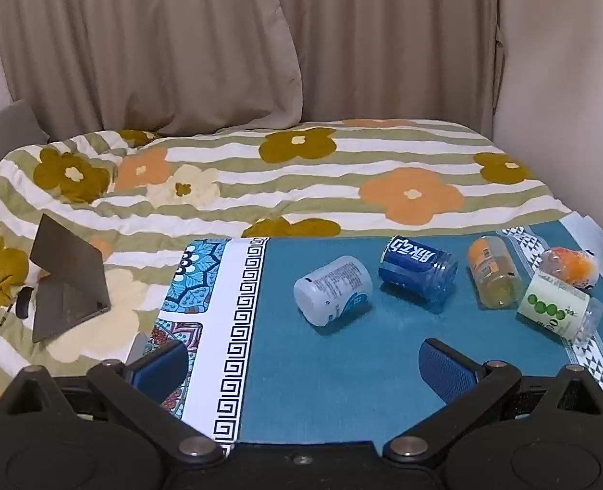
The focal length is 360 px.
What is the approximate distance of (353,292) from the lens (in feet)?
1.302

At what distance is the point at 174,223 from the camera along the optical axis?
3.072 ft

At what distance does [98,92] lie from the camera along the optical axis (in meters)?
1.312

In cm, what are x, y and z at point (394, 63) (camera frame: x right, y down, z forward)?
(39.7, -78.8, 137.2)

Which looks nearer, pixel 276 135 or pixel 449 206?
pixel 449 206

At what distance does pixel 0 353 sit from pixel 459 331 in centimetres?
95.6

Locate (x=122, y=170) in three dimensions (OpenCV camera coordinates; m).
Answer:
(-0.685, -0.293, 1.239)

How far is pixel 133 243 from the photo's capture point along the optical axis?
899mm

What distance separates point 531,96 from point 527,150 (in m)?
0.221

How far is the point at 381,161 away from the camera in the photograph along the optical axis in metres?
1.097

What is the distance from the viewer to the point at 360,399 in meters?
0.340

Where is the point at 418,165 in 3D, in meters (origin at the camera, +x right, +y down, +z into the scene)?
(0.370, -0.256, 1.078)

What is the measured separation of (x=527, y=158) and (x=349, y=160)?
766 millimetres

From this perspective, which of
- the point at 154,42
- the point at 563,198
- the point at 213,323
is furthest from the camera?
the point at 154,42

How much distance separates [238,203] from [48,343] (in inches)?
24.75

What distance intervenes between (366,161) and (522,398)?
1072 mm

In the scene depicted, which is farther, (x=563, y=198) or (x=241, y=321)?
(x=563, y=198)

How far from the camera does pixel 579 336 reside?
34.2 cm

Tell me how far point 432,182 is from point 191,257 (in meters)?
0.755

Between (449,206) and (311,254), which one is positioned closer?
(311,254)

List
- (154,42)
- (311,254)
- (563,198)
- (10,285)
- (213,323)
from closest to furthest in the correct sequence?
(213,323)
(311,254)
(10,285)
(563,198)
(154,42)

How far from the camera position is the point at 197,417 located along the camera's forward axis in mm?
330

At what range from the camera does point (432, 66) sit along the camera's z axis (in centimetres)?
137.2
